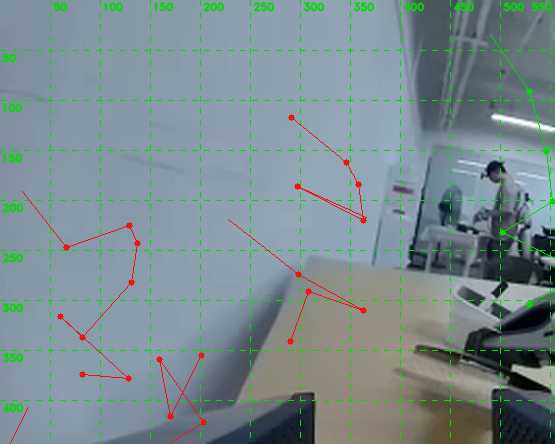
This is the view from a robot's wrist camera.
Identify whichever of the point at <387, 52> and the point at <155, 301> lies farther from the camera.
That's the point at <387, 52>.
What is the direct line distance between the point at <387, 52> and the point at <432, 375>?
They're about 1.91m apart.
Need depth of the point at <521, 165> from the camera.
Around 3.76m.
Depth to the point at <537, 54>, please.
About 3.06m from the camera.
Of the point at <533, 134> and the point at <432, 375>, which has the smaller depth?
The point at <432, 375>.
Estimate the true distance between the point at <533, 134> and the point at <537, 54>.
Approximately 1.32m.
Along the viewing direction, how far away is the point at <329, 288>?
0.71m from the camera.
